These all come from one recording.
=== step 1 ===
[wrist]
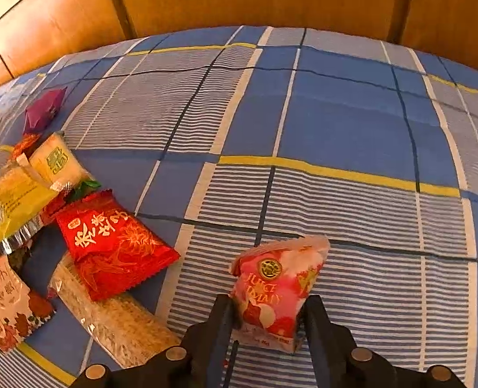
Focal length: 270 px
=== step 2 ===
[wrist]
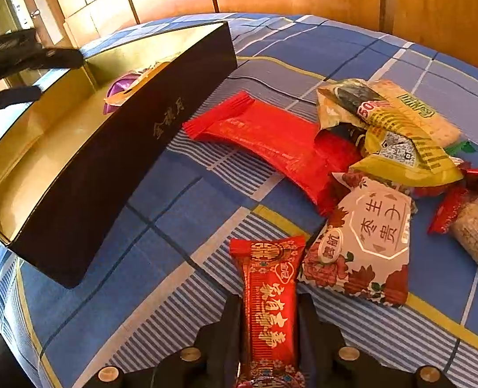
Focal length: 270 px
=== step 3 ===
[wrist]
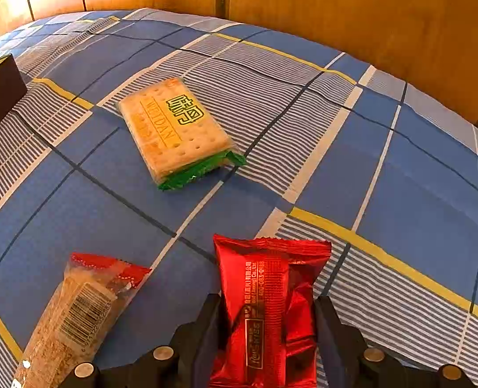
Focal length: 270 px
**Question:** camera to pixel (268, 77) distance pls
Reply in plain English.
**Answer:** Roughly 219mm.

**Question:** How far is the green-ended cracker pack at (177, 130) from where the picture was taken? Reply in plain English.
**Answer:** Around 156mm.

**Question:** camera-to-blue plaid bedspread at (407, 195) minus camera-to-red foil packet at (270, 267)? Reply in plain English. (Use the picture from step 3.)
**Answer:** Just about 47mm.

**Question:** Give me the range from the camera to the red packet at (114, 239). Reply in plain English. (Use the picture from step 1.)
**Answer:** Around 133mm.

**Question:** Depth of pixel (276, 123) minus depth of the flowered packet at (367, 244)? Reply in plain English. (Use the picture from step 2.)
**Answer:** My estimate is 74mm.

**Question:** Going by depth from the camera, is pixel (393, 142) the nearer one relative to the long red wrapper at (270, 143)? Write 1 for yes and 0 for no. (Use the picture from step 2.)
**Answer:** 1

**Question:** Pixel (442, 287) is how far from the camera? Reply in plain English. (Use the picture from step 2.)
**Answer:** Close to 102mm.

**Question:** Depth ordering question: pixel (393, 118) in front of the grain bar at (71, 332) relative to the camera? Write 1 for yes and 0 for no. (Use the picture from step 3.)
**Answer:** 0

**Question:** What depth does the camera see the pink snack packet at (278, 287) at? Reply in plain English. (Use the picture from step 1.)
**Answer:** 100mm, roughly.

